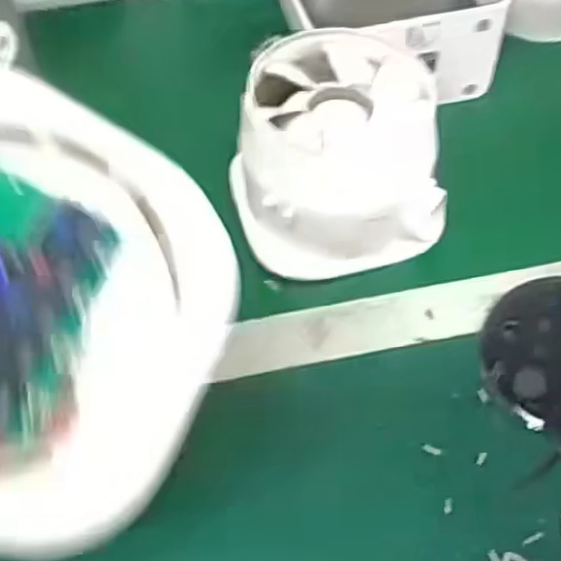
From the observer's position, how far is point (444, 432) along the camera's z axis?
37.6 centimetres

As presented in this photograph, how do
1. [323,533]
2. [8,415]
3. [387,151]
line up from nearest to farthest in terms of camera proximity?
[8,415], [323,533], [387,151]

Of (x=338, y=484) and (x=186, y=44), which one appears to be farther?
(x=186, y=44)

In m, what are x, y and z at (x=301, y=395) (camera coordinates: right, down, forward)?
(0.012, 0.065, 0.391)

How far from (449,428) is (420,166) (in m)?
0.167

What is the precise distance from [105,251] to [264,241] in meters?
0.208

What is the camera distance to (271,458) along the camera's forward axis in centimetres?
38.0

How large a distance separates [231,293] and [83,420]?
70 millimetres

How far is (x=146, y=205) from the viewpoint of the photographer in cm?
26.6

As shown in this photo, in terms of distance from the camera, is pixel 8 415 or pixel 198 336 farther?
pixel 198 336

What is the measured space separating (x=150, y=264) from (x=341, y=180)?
0.628 feet

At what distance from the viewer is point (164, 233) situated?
10.48 inches

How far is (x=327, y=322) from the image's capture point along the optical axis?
1.404 feet

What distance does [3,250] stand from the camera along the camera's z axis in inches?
9.26

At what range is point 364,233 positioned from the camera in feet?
1.468

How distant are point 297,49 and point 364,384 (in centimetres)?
21.8

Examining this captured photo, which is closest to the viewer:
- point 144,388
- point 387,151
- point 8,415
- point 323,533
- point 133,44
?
point 8,415

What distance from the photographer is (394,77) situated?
434 millimetres

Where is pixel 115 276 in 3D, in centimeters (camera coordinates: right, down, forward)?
(-6.0, -0.1, 25.8)

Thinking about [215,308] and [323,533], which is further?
[323,533]

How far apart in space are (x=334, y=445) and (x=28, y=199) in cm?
21.8

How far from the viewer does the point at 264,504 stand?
37.1 centimetres

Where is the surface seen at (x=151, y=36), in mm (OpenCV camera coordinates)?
(-148, -282, 818)
